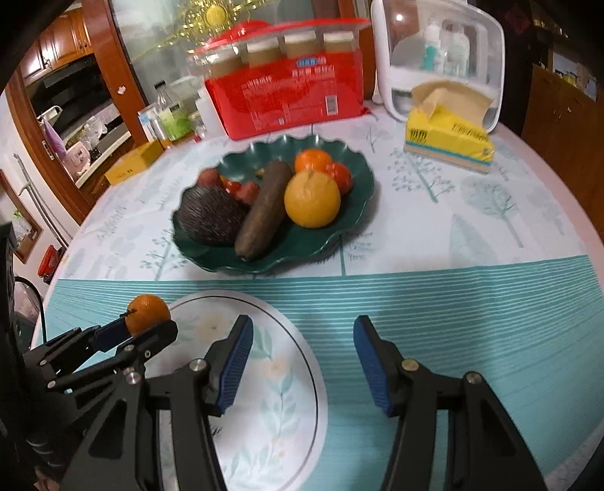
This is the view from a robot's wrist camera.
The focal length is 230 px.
From this vantage point, how far off is point (476, 126)?
The estimated depth of point (476, 126) from the camera is 0.221 m.

Distance of point (271, 244) from the lens?
In camera coordinates, point (271, 244) has a depth of 0.218 m.

whether point (279, 98) is farther from the viewer than point (428, 317)
Yes

